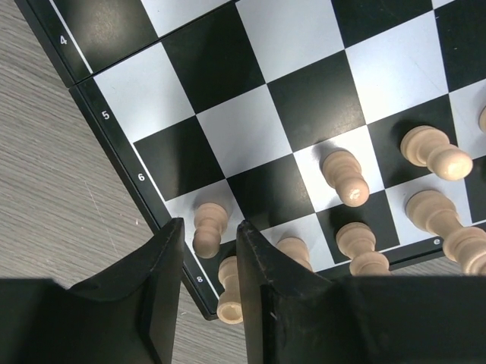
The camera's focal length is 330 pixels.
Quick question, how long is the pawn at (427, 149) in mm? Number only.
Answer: 27
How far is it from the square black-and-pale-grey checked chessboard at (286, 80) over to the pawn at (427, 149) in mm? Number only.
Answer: 59
